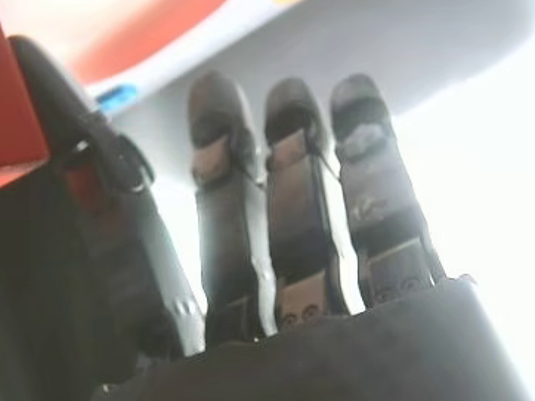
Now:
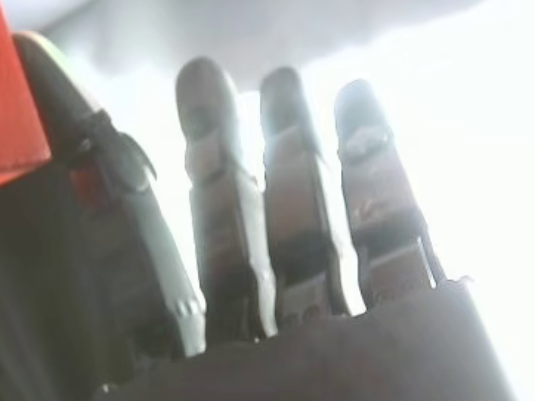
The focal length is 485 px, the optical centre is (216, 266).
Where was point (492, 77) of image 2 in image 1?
[413, 171]
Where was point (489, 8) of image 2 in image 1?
[403, 124]
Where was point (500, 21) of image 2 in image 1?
[412, 132]
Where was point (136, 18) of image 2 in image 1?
[143, 135]
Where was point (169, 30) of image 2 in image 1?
[169, 143]
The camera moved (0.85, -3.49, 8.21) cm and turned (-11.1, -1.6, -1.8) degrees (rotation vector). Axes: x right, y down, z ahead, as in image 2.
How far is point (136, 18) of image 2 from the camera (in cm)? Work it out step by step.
Match in image 1: (143, 135)
Lens distortion: small
Without the rotation = (143, 135) rotated by (11.1, 1.6, 1.8) degrees = (158, 26)
Parallax in x = 158 - 136 = 22 px
Pixels from centre = 158 - 216 = -58 px
Depth = (focal length * move right - pixels from centre * move ahead) / parallax = (485 * 0.85 - (-58) * 8.21) / 22 = (412.25 - (-476.18)) / 22 = 888.43 / 22 = 40.4 cm
